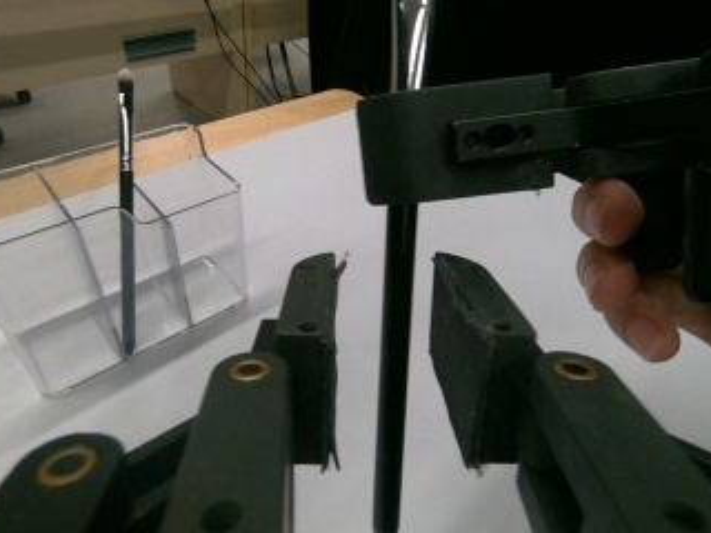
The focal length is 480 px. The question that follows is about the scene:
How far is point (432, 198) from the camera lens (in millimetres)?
100

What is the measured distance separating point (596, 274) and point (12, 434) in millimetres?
271

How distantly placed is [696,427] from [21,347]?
350 mm

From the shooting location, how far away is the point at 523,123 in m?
0.095

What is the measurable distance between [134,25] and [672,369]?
4.789ft

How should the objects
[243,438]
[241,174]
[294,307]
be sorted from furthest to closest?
[241,174] > [294,307] > [243,438]

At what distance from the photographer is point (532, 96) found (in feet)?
0.314

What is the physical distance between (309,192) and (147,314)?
0.640 ft

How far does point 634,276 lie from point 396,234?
0.373 ft

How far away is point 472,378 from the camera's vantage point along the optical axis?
0.271 feet

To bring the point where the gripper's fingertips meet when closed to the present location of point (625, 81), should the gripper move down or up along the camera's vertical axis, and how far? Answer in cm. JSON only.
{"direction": "up", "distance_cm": 4.6}

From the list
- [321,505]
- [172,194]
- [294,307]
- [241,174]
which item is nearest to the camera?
[294,307]

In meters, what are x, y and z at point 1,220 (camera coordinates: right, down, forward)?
(-0.172, -0.022, 0.225)

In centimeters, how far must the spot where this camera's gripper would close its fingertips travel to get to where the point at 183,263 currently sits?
17.3

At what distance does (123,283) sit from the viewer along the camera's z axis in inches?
9.20

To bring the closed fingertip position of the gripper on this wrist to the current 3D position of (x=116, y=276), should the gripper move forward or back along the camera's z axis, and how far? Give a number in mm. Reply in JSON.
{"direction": "forward", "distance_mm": 116}

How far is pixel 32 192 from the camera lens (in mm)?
231

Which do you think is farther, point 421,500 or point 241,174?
point 241,174

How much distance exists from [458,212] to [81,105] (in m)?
1.892

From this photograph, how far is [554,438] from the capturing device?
0.065 m

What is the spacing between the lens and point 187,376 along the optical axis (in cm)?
26.4

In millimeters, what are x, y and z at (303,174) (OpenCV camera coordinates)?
(-48, -84, 435)

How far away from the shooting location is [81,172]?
0.247 meters

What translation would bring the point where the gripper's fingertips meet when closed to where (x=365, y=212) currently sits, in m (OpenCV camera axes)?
(0.002, -0.051, 0.285)

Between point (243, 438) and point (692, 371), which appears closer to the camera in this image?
point (243, 438)

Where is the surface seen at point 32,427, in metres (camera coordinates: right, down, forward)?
(-0.162, 0.081, 0.232)
